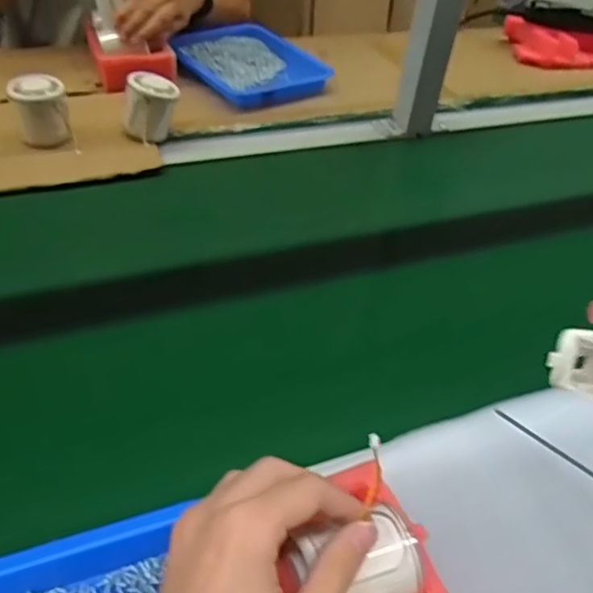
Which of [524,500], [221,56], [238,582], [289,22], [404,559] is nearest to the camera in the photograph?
[238,582]

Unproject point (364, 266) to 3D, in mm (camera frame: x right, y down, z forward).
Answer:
(84, -37, 737)

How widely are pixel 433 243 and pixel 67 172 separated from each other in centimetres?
41.8

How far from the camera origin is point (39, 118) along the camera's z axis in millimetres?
620

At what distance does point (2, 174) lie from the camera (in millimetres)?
596

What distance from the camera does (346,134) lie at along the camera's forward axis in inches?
29.38

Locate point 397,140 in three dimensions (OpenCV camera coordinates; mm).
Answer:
(129, -199, 759)

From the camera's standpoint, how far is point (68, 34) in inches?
37.10

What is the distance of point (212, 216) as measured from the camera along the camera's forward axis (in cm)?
70.5

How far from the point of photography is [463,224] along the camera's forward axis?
27.56 inches

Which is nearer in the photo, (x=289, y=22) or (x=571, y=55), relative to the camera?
(x=571, y=55)

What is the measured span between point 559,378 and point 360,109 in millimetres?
612

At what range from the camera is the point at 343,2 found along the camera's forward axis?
1.892 meters

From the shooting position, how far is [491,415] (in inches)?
16.82

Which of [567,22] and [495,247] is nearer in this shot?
[495,247]

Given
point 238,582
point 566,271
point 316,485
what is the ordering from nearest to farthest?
point 238,582 < point 316,485 < point 566,271

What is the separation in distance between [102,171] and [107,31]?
242 mm

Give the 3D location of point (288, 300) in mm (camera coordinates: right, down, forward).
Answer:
(-9, 5, 734)

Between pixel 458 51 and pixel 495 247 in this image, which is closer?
pixel 495 247

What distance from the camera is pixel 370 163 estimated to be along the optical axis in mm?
743

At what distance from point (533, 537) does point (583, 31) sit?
2.930ft

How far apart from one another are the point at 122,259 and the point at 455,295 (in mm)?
384

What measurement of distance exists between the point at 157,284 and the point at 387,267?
27.7cm
